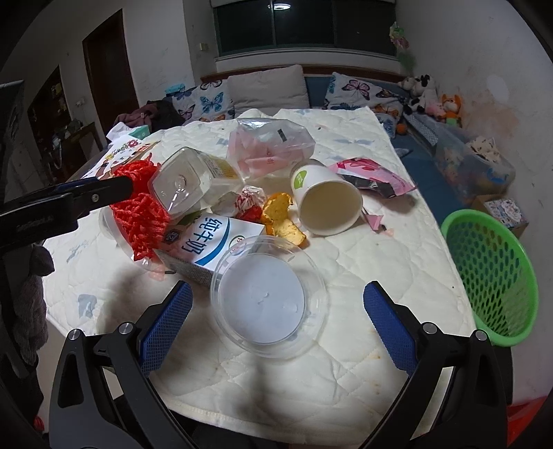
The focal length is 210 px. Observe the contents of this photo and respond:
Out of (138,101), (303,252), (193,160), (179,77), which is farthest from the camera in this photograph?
(138,101)

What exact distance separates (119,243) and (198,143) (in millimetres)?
353

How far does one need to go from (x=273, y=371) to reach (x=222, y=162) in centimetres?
20.7

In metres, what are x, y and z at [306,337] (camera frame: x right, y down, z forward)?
(0.023, 0.095, 0.157)

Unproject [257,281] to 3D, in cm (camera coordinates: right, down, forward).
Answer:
(-1.7, 4.7, 16.7)

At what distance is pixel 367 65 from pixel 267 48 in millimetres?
1130

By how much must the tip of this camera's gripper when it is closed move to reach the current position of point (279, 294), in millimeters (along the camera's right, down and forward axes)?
(0, 23, 42)

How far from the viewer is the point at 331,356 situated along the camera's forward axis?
0.143 meters

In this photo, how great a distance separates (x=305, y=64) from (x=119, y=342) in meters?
2.488

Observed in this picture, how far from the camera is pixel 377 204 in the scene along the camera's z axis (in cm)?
26.7

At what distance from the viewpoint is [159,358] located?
6.4 cm

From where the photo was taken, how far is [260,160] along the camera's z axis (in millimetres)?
244

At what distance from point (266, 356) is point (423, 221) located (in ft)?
0.814

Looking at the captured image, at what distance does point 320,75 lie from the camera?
1.447 m

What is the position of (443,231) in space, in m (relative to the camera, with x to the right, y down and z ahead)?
(0.259, 0.014, 0.261)

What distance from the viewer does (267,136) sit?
22.8cm

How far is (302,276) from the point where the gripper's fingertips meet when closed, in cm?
7.7

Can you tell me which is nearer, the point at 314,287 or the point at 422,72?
the point at 314,287

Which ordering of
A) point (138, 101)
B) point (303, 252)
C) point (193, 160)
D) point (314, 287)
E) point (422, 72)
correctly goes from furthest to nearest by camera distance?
point (138, 101), point (422, 72), point (303, 252), point (314, 287), point (193, 160)

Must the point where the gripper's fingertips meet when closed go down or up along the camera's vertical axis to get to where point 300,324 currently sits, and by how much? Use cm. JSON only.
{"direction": "down", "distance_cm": 5.0}

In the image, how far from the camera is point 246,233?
0.630 ft

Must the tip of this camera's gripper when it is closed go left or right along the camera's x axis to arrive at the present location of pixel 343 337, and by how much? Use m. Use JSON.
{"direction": "right", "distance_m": 0.053}

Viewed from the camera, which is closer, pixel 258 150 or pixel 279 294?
pixel 279 294

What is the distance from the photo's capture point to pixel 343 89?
1281 millimetres

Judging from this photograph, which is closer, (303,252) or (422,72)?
(303,252)

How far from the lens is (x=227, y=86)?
1.431 metres

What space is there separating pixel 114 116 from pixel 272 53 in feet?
6.716
